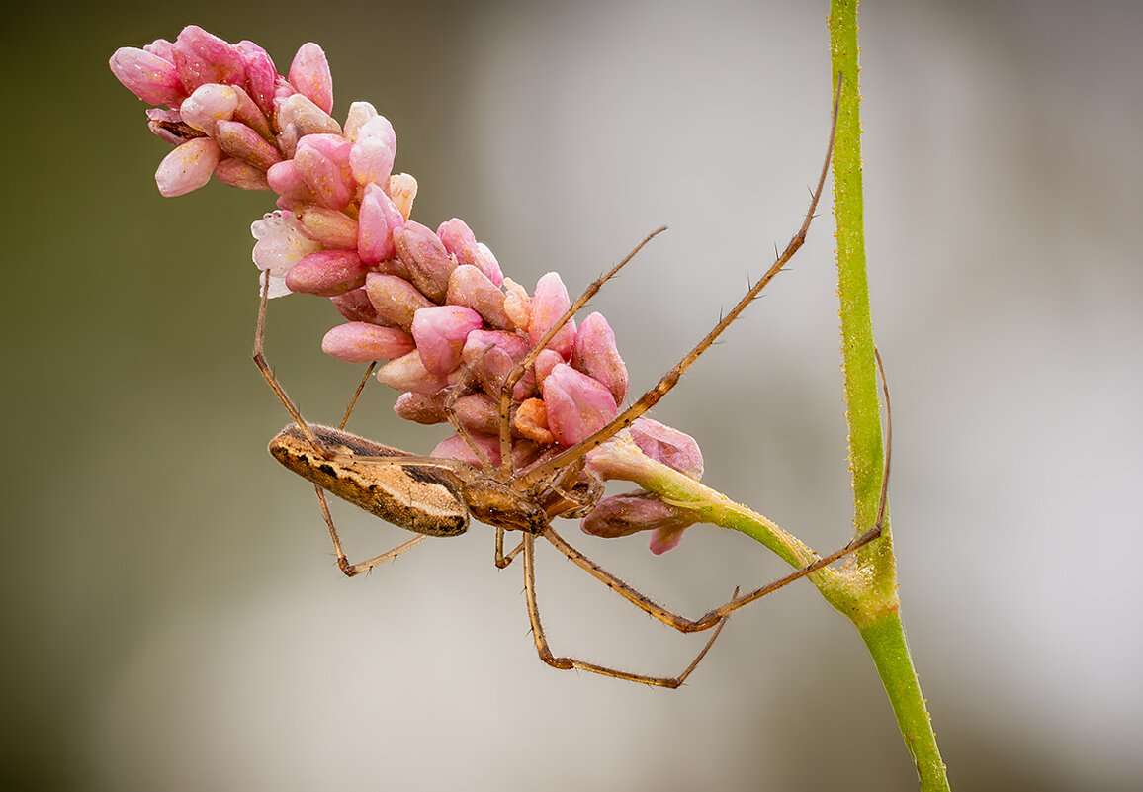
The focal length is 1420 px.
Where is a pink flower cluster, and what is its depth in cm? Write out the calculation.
Position in the image: (395, 263)
Opposite edges: (152, 44), (682, 528)
Size in pixels = √((682 − 152)² + (528 − 44)²) = 718 px
Real size ≈ 1.9 cm
Depth = focal length × real size / size in pixels = 1420 × 1.9 / 718 = 3.8 cm
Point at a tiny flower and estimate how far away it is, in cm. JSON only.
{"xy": [646, 453], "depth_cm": 3.9}
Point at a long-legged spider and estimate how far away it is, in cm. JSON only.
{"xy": [505, 486], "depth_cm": 4.1}
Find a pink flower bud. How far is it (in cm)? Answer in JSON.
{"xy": [638, 519], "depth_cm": 3.8}
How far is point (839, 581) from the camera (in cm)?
3.6
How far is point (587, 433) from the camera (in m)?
0.038
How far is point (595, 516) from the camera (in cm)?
3.8
